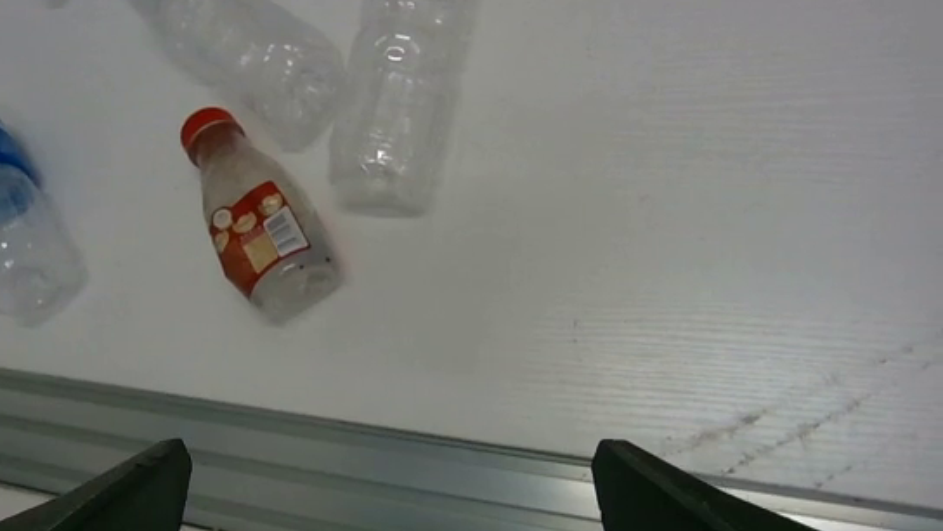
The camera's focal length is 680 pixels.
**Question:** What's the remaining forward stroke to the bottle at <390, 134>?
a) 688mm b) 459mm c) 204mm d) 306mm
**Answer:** d

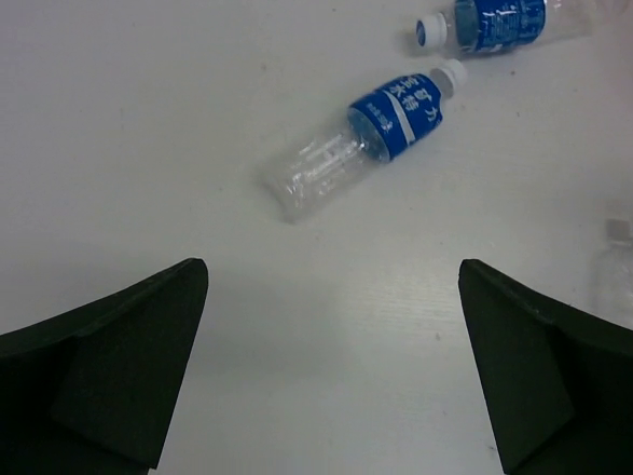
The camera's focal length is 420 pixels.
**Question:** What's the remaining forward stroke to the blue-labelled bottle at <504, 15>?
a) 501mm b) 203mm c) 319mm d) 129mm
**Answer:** c

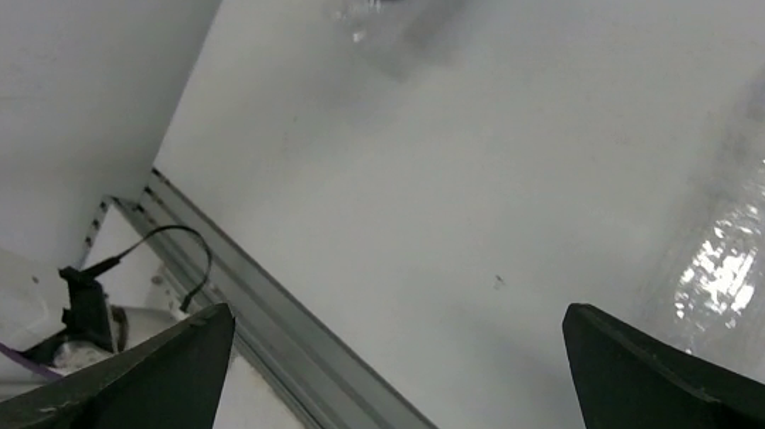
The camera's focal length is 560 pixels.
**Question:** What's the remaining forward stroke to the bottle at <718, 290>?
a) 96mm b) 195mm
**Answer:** a

